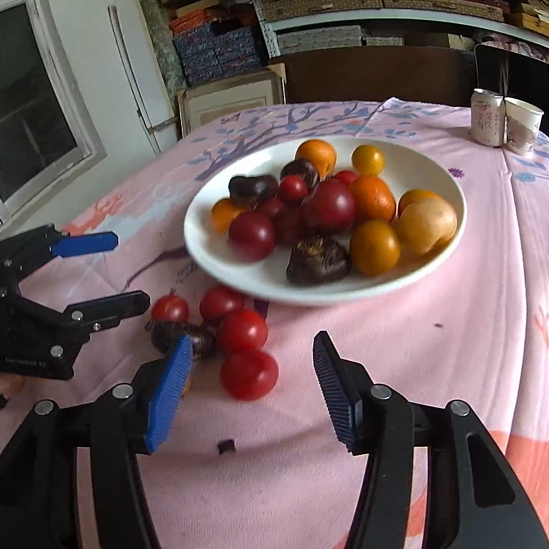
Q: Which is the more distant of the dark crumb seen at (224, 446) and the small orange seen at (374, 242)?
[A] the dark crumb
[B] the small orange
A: [B] the small orange
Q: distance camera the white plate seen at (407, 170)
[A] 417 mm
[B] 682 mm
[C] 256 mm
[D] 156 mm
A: [C] 256 mm
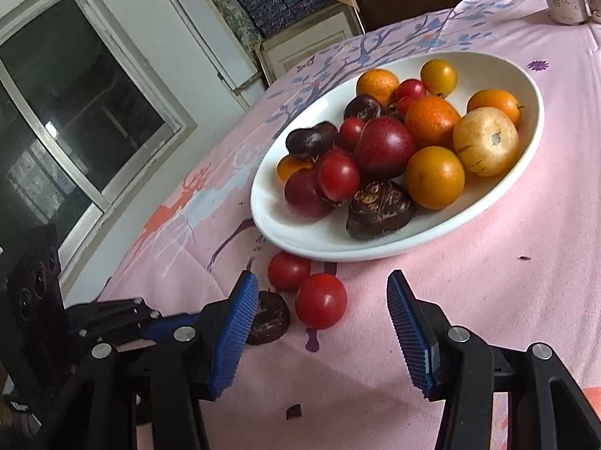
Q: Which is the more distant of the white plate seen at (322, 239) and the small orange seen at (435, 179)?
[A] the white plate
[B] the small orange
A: [A] the white plate
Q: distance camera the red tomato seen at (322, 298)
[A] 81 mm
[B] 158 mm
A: [B] 158 mm
